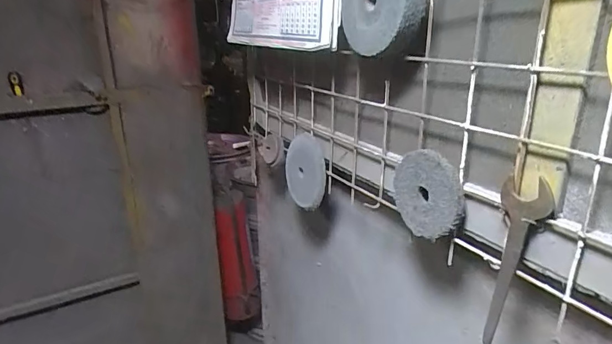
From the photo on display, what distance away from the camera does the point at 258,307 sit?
1.474 m

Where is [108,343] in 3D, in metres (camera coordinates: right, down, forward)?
(-0.594, 0.515, 1.265)

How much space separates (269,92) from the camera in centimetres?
70.9

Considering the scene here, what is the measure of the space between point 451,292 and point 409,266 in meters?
0.064

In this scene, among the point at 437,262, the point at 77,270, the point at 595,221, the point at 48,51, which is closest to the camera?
the point at 595,221

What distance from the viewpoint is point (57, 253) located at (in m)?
1.133

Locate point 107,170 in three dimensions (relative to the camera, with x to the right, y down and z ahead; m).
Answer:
(-0.505, -0.005, 1.071)

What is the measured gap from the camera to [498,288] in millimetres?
353

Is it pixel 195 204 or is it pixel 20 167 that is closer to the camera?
pixel 20 167

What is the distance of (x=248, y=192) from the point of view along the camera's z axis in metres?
1.526

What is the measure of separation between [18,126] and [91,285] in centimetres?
47.7

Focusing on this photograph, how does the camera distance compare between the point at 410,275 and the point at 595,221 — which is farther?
the point at 410,275

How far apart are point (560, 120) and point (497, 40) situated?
92mm

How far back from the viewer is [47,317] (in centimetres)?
124.6

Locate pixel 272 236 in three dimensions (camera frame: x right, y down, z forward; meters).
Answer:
(-0.068, 0.131, 0.849)

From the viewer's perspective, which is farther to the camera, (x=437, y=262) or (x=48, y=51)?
(x=48, y=51)

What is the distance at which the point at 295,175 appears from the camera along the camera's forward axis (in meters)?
0.613

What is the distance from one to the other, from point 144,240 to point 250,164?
0.592 m

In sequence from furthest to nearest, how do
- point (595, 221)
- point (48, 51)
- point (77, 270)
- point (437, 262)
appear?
1. point (77, 270)
2. point (48, 51)
3. point (437, 262)
4. point (595, 221)

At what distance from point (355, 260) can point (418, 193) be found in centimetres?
24.8

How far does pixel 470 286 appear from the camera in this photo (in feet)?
1.484

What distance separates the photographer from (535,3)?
30.6 centimetres

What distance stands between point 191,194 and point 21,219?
43.4 centimetres
